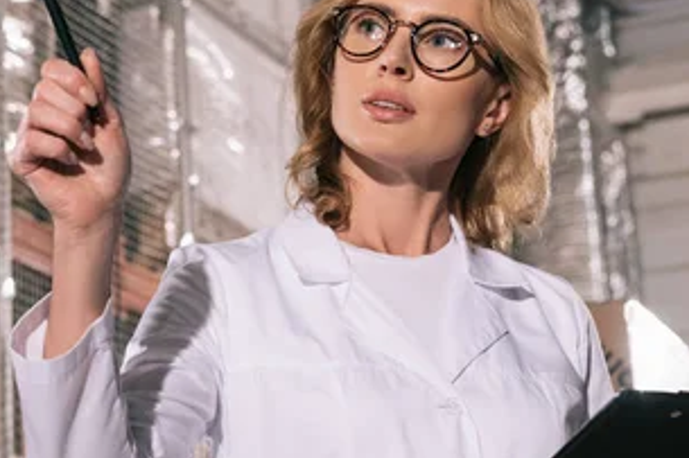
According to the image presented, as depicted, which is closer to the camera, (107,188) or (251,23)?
(107,188)

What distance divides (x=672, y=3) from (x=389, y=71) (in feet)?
19.7

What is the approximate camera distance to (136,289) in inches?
198

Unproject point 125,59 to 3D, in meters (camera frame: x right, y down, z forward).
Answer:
(-0.67, -0.52, 5.17)

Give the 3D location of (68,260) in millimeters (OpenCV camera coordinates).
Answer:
(-230, 27, 1423)

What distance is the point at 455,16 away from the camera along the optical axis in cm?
190

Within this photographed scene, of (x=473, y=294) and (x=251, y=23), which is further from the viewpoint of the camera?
(x=251, y=23)

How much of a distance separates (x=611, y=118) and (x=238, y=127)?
2.30 m

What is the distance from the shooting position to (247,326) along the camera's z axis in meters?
1.61

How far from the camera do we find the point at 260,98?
5.91 meters

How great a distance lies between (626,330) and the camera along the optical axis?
11.2ft

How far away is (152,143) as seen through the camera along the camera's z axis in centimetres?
510

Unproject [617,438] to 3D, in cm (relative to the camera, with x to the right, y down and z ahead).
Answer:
(23, 18, 146)

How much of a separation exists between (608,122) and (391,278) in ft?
19.0

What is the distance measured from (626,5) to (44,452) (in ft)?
21.3

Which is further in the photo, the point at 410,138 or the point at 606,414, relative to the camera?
the point at 410,138

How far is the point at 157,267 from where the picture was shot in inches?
204

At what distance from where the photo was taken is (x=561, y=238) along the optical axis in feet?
23.5

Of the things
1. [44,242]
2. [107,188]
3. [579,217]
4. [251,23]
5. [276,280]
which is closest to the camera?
[107,188]

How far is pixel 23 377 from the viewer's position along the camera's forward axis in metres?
1.43

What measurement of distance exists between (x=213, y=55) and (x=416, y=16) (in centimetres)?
376

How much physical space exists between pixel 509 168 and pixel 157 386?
24.9 inches

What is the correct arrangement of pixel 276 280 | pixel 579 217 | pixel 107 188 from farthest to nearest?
1. pixel 579 217
2. pixel 276 280
3. pixel 107 188
